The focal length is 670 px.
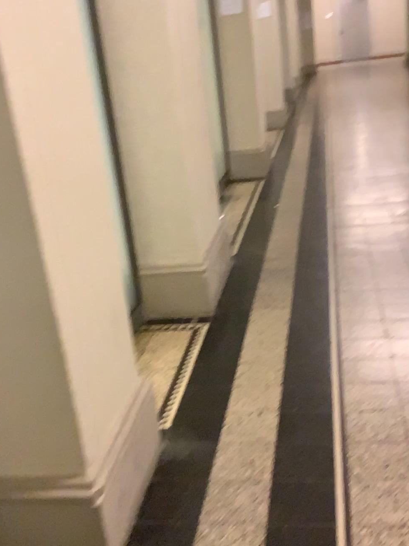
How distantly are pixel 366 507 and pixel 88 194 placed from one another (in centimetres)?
124

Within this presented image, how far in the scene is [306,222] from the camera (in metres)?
4.96

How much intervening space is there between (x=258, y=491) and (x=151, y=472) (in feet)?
1.25

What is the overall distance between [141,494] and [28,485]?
493 millimetres

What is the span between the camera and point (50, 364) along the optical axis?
5.54 feet

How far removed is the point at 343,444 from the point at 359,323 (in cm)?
102

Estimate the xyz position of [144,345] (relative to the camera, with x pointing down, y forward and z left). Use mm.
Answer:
(349, 3237, 286)

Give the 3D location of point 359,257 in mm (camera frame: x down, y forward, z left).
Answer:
(-96, 4121, -951)

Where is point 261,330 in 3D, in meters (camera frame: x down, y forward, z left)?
(0.28, 3.30, -0.28)

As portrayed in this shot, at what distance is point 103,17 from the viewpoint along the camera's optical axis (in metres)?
3.04

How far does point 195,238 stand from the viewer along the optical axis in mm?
3649

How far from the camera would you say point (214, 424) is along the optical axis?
2532mm

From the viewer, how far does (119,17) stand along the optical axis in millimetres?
3062

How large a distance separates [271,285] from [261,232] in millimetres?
1071

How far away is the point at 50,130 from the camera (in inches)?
69.8

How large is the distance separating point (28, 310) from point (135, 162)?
1.74 m

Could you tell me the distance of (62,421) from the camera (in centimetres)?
173

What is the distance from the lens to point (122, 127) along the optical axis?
3.22m
